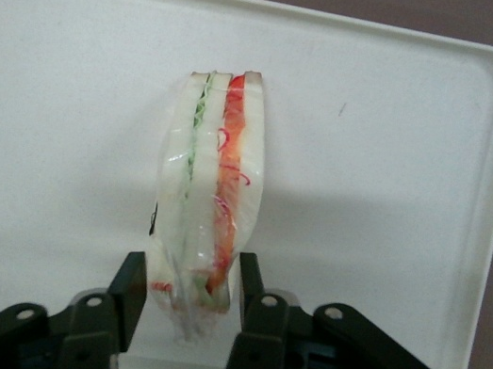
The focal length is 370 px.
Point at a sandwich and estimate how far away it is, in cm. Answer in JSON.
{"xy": [207, 196], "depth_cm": 15.2}
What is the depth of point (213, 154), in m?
0.158
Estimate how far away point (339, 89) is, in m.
0.243
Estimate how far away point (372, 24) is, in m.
0.237
